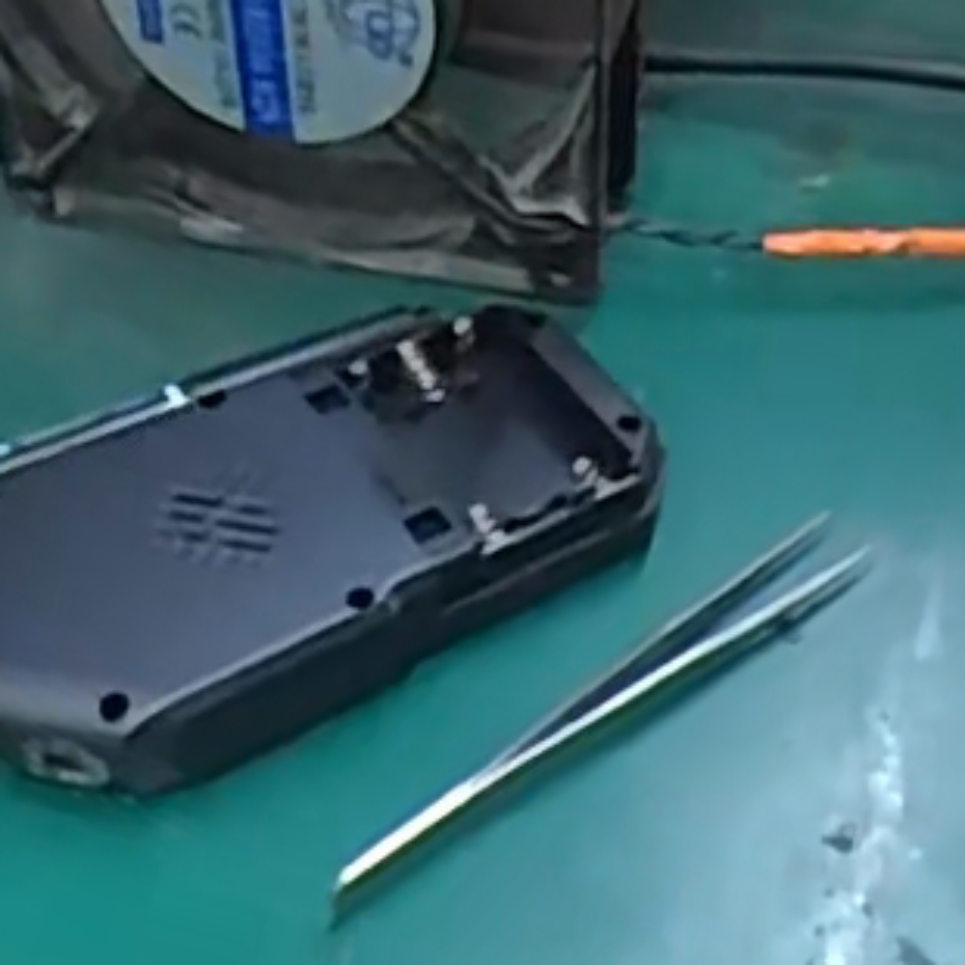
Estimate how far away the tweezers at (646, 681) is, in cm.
28.1
